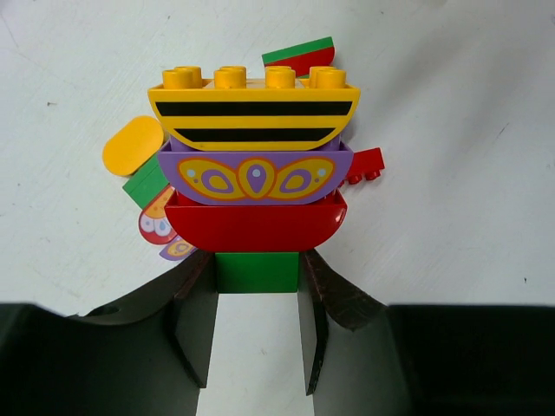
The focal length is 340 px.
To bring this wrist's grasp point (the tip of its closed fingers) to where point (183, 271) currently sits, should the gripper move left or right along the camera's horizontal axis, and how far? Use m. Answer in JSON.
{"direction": "left", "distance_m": 0.022}

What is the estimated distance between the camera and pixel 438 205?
31.3 cm

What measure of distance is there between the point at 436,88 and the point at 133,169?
0.291 metres

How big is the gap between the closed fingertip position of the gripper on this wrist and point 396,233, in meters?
0.205

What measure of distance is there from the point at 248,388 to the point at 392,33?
36.6 cm

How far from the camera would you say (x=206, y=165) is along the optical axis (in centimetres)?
11.0

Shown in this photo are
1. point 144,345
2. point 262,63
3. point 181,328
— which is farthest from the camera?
point 262,63

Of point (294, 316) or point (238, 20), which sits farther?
point (238, 20)

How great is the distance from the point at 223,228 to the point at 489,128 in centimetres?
30.4

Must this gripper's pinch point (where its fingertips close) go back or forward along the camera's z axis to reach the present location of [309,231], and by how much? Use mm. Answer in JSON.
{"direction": "back", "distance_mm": 25}

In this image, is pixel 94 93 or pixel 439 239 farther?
pixel 94 93

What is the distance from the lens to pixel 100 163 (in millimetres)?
341

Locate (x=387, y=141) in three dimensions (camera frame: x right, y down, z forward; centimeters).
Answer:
(11.0, -6.6, 32.1)

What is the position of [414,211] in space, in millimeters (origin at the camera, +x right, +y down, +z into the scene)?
(133, 0, 315)

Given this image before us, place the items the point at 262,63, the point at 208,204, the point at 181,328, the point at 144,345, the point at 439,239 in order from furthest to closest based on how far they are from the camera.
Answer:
the point at 262,63 > the point at 439,239 > the point at 208,204 > the point at 181,328 > the point at 144,345

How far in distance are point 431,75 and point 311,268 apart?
0.294 meters

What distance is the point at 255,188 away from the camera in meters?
0.114

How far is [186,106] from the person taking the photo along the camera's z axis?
101mm

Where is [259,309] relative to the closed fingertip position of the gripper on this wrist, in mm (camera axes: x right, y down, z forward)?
(-5, 76, 171)

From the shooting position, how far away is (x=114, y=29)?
1.143 ft

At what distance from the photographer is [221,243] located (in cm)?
12.7

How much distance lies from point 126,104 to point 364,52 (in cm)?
24.2

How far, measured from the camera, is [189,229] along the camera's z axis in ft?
0.404

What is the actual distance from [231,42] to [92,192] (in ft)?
0.671

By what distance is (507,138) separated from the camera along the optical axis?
0.313 metres

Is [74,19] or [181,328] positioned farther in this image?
[74,19]

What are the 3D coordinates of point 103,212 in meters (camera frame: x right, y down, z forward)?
(-0.167, 0.001, 0.337)
